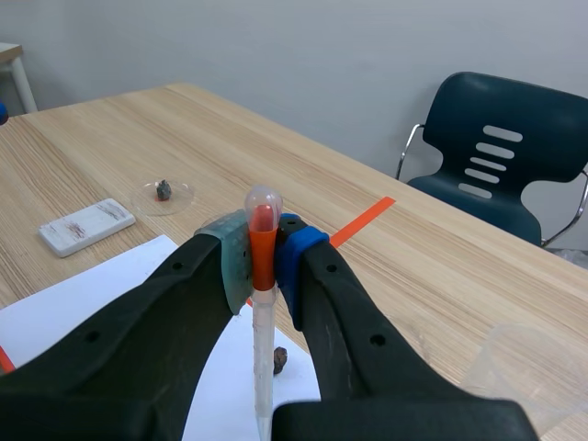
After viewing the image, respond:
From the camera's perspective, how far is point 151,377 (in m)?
0.066

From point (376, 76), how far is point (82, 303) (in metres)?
1.007

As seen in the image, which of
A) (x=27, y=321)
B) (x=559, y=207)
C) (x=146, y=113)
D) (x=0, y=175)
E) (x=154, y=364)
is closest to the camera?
(x=154, y=364)

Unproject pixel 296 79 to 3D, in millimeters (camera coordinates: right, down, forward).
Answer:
(-11, -446, 1149)

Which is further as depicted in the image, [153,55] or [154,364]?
[153,55]

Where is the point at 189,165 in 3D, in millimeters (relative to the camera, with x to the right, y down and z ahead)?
(-196, -94, 639)

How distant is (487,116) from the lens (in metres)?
1.031

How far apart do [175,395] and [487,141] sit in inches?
46.69

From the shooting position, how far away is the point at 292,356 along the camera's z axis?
1.213 feet

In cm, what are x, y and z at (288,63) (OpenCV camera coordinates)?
(-3.4, -48.4, 112.0)

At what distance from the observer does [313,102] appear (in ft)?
3.900

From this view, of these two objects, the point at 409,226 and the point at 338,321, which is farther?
the point at 409,226

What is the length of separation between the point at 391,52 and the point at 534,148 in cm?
49.5

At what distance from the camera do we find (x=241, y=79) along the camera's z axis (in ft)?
3.811

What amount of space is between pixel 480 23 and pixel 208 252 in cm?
114.7

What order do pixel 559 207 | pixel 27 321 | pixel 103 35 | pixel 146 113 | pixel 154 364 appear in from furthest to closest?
pixel 559 207 > pixel 103 35 > pixel 146 113 > pixel 27 321 > pixel 154 364

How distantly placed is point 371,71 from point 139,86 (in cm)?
77.1

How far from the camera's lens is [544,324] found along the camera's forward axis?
1.420 ft

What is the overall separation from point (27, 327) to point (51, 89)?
3.875 ft

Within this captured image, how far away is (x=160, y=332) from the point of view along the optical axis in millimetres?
69

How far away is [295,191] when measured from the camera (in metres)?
0.605

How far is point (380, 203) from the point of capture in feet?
1.971

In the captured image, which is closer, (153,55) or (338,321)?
(338,321)
